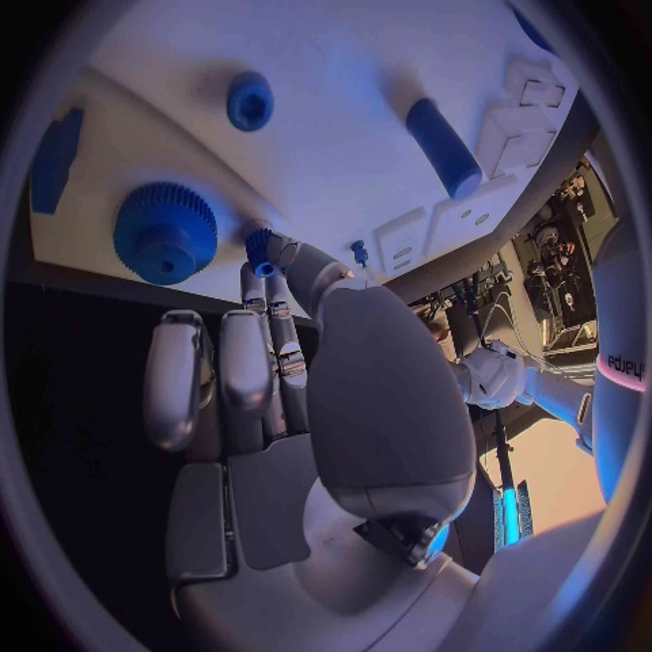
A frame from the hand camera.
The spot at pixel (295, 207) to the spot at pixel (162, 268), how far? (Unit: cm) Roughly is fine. 9
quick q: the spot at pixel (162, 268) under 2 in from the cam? No
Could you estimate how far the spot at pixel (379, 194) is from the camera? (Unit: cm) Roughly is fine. 12
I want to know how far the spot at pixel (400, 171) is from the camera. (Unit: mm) 103
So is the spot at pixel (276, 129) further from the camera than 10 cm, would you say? No
